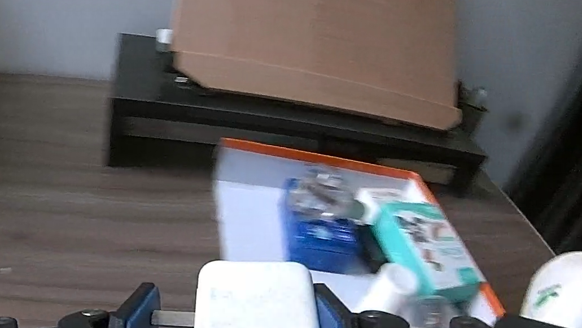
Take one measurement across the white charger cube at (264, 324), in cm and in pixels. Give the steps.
Real size ≈ 3.9 cm
Endpoints: (194, 324), (318, 324)
Size in the image = 318 - 194 = 124 px
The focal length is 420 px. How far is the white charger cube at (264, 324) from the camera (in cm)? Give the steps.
Distance = focal length × real size / size in the image = 420 × 3.9 / 124 = 13.2 cm
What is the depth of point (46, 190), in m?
0.36
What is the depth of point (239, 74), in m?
0.41
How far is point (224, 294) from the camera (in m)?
0.14
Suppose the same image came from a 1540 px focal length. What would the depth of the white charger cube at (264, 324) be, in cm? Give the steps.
Distance = focal length × real size / size in the image = 1540 × 3.9 / 124 = 48.4 cm
